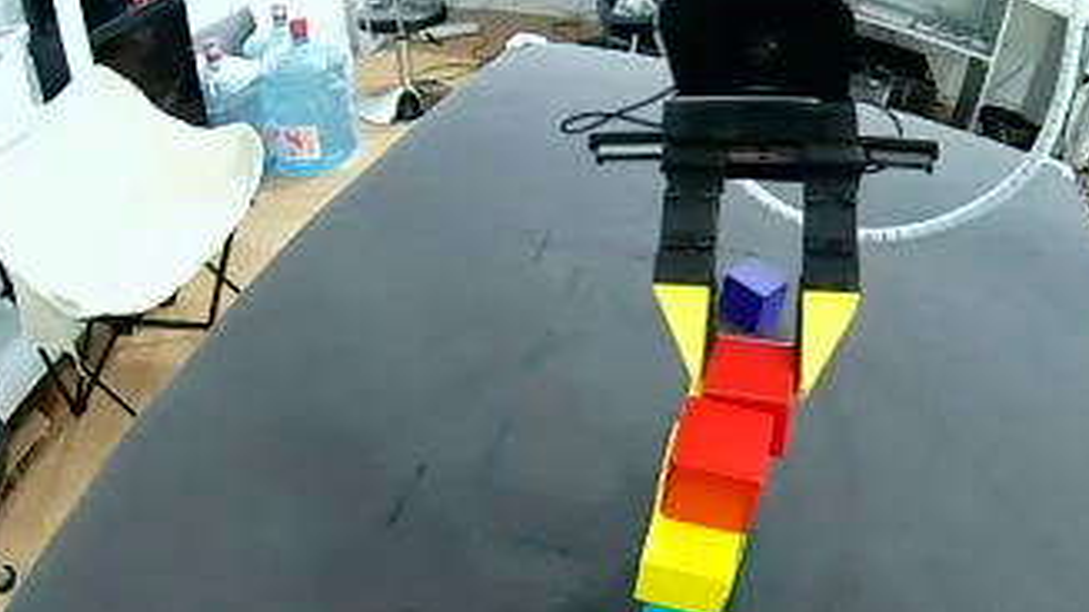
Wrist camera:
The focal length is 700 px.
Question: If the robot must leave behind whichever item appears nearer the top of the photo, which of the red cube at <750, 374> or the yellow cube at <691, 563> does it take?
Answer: The yellow cube.

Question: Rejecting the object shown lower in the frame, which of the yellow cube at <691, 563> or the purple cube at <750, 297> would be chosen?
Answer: The purple cube.

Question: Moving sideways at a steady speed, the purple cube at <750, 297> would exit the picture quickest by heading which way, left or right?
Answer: Right.

